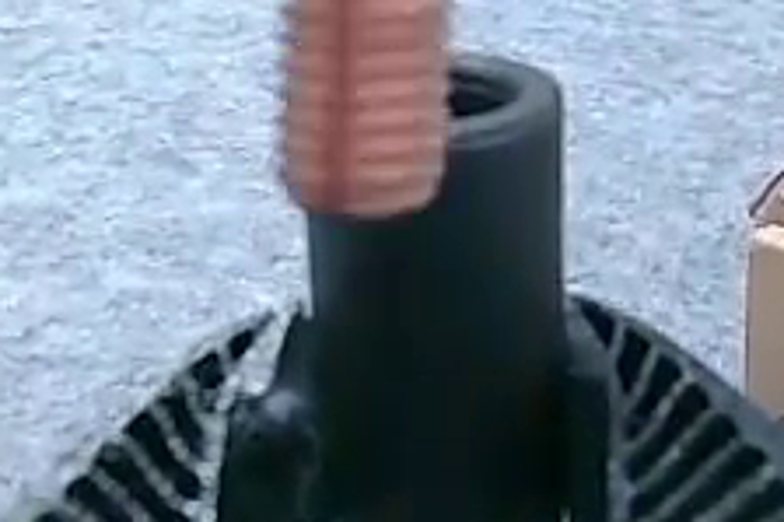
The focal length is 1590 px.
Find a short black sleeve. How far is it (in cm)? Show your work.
Position in the image: (442, 278)
Opposite edges: (304, 330), (566, 319)
Size in pixels = √((566 - 304)² + (330 - 319)²) = 262 px
True size ≈ 2.0 cm
Depth = focal length × true size / size in pixels = 1590 × 2.0 / 262 = 12.1 cm
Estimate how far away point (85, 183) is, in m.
0.34
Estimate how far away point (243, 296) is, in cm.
30.3
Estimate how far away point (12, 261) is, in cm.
31.9
